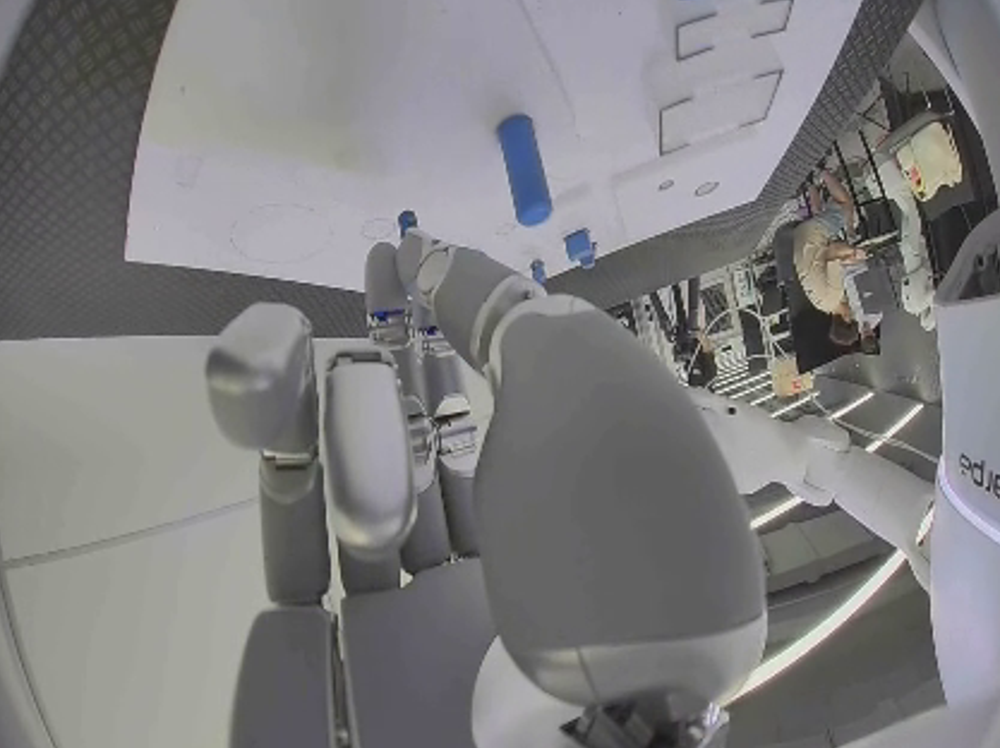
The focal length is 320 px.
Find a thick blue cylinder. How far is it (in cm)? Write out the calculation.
Position in the image: (516, 135)
Edges: (512, 116), (537, 223)
Span in the image = sqrt((537 - 512)**2 + (223 - 116)**2) = 110 px
Actual span ~ 4.4 cm
Depth = focal length * actual span / span in the image = 320 * 4.4 / 110 = 12.8 cm
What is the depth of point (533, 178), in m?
0.125
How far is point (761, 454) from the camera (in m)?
0.303
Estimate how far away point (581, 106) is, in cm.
13.6
